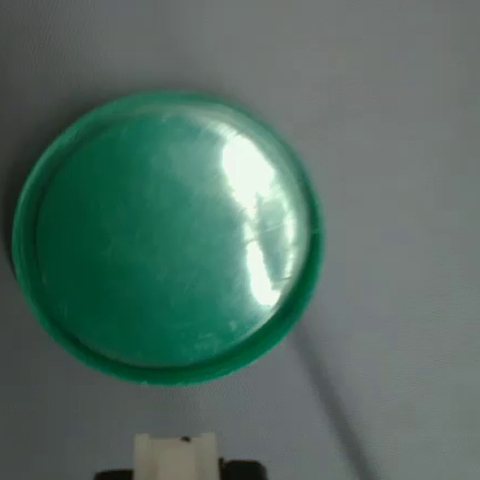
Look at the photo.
Operator: Tell me how wide the lid at pixel (165,235) is. (Unit: metres)
Robot: Somewhere near 0.088 m.
Operator: If I'm looking through this camera, how far away is the white terminal at pixel (177,470)? (Unit: metres)
Robot: I'd estimate 0.106 m.
Operator: Could you work out the distance between the lid at pixel (165,235) and the white terminal at pixel (177,470)? (Unit: metres)
Robot: Somewhere around 0.094 m.
